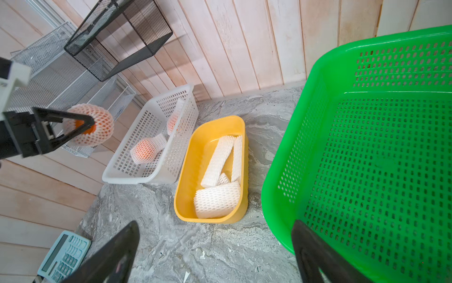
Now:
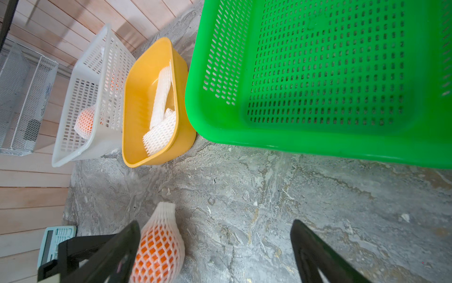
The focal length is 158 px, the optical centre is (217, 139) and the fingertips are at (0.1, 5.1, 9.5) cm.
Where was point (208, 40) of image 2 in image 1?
[289, 148]
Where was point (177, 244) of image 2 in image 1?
out of view
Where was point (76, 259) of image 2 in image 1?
out of view
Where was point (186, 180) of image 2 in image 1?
[226, 253]
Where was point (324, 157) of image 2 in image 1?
out of view
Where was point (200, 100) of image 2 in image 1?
[273, 196]
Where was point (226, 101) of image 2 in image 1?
[289, 199]
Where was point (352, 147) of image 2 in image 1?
out of view
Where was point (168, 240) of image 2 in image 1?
out of view
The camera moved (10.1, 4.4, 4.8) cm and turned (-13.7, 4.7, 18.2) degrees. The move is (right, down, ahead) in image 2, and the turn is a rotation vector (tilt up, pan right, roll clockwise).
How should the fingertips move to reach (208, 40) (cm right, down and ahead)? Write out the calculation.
Match in image 1: (289, 148)
Lens distortion: small
Corrected for the turn = (289, 148) rotated by (13.7, -4.7, -18.2) degrees = (269, 90)
Disparity in x = 269 − 208 = 61 px
Pixels from centre = 269 − 217 = 52 px
Depth = (focal length × move right − pixels from centre × move ahead) / disparity = (158 × 10.1 − 52 × 4.8) / 61 = (1595.8 − 249.6) / 61 = 1346.2 / 61 = 22.1 cm
Right of the camera ≈ -1.2 cm
Down from the camera ≈ -12.9 cm
Offset = (right, down, depth) − fingertips = (-1.2, -12.9, 22.1) − (0.1, 5.1, 9.5) = (-1.3, -18.0, 12.6) cm
Would the fingertips close on that exact spot? no
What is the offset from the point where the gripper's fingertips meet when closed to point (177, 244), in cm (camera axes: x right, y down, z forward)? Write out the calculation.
Match in image 1: out of view, so can't triangulate
Estimated depth ≈ 23.8 cm
Right of the camera ≈ -5.9 cm
Down from the camera ≈ 14.8 cm
Offset = (right, down, depth) − fingertips = (-5.9, 14.8, 23.8) − (0.1, 5.1, 9.5) = (-6.0, 9.7, 14.3) cm
Would the fingertips close on that exact spot? no
